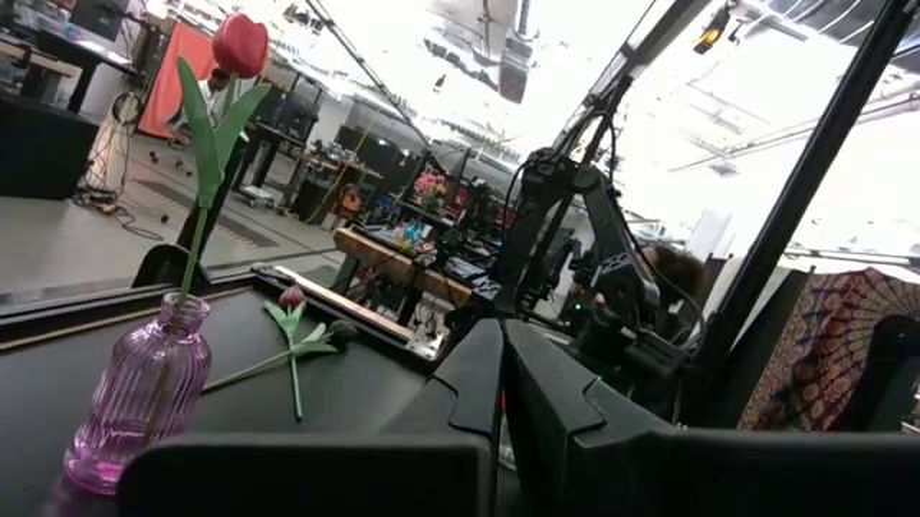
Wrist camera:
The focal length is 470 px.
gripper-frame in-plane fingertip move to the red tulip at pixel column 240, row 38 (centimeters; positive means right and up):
(-17, +9)
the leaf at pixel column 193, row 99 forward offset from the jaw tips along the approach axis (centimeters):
15
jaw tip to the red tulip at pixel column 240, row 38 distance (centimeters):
33
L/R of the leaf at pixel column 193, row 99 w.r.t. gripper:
left
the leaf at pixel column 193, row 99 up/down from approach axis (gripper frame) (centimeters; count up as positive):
+5
